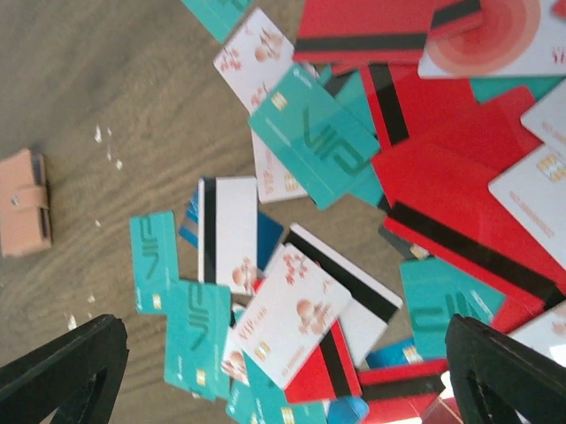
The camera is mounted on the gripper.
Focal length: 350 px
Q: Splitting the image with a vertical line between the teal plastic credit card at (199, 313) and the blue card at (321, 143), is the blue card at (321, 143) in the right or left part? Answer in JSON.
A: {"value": "right"}
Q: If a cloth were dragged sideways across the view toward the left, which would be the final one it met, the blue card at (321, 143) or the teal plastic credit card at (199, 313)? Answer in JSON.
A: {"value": "the teal plastic credit card"}
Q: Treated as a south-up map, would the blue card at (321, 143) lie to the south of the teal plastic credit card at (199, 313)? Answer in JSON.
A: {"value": "yes"}
